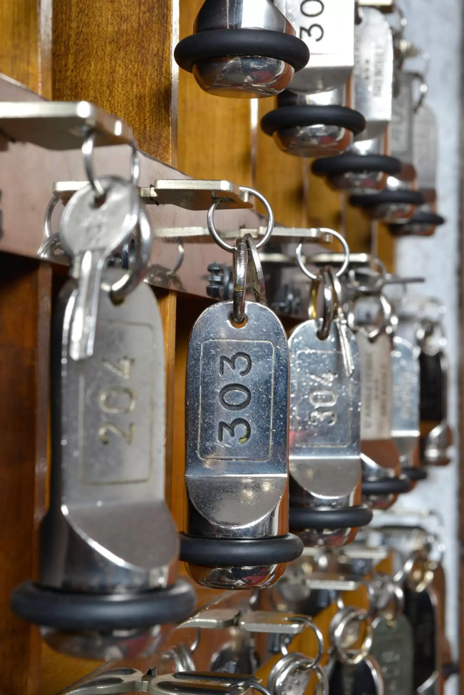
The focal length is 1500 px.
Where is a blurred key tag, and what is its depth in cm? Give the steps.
Position in the image: (323, 413)
Edges: (318, 319), (328, 502)
Size in the image = sqrt((328 - 318)^2 + (502 - 319)^2) = 183 px
Actual size ≈ 7.0 cm
Distance from the camera = focal length * actual size / size in the image = 1500 * 7.0 / 183 = 57.4 cm
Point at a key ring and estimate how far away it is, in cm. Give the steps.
Position in the image: (139, 263)
Edges: (121, 301), (146, 213)
Size in the image = sqrt((146 - 121)^2 + (301 - 213)^2) = 91 px
Actual size ≈ 2.3 cm
Distance from the camera = focal length * actual size / size in the image = 1500 * 2.3 / 91 = 37.9 cm
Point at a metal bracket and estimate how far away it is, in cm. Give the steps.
Position in the image: (177, 194)
Edges: (52, 188), (254, 198)
Size in the image = sqrt((254 - 52)^2 + (198 - 188)^2) = 202 px
Actual size ≈ 6.7 cm
Distance from the camera = focal length * actual size / size in the image = 1500 * 6.7 / 202 = 49.8 cm
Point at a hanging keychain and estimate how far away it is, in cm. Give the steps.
Position in the image: (108, 446)
Edges: (91, 133), (108, 659)
Size in the image = sqrt((108 - 91)^2 + (659 - 133)^2) = 526 px
Actual size ≈ 13.2 cm
Distance from the camera = focal length * actual size / size in the image = 1500 * 13.2 / 526 = 37.6 cm
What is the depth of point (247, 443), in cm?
47.4
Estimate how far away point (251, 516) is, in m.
0.466
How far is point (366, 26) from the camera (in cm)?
74.9
